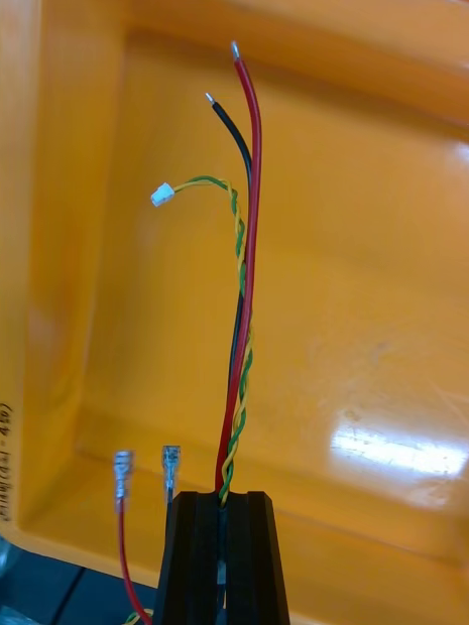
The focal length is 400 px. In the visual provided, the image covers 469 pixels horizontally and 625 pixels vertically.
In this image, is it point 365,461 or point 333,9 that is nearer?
point 333,9

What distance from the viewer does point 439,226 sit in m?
0.198

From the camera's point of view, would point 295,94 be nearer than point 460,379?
Yes

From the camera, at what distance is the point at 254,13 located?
4.79 inches

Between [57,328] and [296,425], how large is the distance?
156mm

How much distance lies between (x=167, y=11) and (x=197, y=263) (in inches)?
4.44

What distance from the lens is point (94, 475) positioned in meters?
0.275

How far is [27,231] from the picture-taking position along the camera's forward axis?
15.6cm

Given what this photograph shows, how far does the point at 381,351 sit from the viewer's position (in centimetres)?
22.9

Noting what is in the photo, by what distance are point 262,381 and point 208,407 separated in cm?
4.1

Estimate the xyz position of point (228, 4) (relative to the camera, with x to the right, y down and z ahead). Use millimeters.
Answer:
(-2, -94, 120)

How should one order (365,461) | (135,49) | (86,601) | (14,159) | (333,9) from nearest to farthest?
(333,9) < (14,159) < (135,49) < (365,461) < (86,601)

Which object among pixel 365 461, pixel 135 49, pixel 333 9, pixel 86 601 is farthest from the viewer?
pixel 86 601

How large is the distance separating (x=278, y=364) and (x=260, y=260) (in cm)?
6.5

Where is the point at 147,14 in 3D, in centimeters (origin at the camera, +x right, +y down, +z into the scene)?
(-3.6, -12.3, 16.1)

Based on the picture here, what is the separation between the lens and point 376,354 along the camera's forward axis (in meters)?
0.230

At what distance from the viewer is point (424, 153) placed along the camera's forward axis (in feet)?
0.609

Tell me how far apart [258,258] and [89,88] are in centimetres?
11.1

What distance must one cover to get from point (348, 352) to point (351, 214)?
3.12 inches

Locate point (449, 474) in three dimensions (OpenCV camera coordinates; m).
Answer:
(0.139, 0.105, 0.260)

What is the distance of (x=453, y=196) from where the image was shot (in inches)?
7.55

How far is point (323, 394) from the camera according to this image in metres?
0.245

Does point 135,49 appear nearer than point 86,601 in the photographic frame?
Yes
